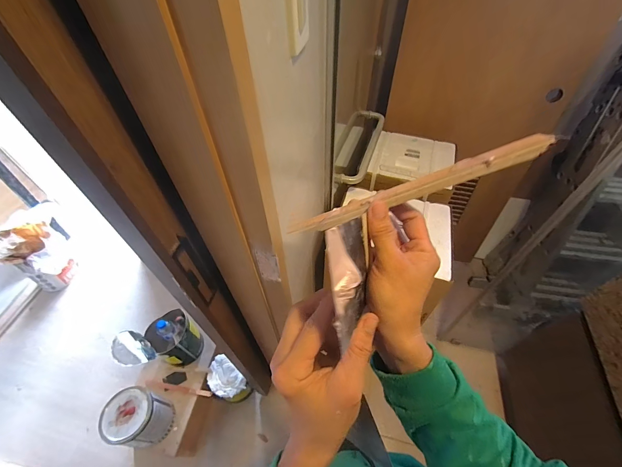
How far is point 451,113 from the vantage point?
1.37 meters

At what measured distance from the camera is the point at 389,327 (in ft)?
0.82

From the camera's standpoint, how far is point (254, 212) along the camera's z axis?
1.347 feet

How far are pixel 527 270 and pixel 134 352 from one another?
184.4 cm

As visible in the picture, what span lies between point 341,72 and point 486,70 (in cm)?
64.9

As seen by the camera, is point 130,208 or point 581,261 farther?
point 581,261

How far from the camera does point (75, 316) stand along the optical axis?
66.82 inches

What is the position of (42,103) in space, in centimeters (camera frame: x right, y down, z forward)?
(-23.2, -11.2, 24.5)

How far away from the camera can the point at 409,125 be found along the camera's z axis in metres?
1.43

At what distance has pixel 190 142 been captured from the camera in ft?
1.06

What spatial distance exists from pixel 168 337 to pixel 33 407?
0.90 metres

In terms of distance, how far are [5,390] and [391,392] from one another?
206.6 cm

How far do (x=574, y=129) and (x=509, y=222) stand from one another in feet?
2.00

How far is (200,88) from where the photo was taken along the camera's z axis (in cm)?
28.3

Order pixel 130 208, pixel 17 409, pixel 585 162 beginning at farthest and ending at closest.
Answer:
pixel 17 409
pixel 585 162
pixel 130 208

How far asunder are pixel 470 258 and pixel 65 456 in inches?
92.30

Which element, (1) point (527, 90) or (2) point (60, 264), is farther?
(2) point (60, 264)

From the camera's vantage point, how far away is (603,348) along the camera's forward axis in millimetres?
852

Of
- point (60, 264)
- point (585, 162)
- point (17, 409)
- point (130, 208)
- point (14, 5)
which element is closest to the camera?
point (14, 5)

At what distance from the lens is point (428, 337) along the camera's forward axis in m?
1.57

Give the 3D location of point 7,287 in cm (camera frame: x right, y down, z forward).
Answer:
(-191.4, 34.2, 178.5)

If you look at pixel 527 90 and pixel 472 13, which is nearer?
pixel 472 13

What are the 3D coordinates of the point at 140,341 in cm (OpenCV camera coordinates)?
(-64.8, 40.9, 107.9)
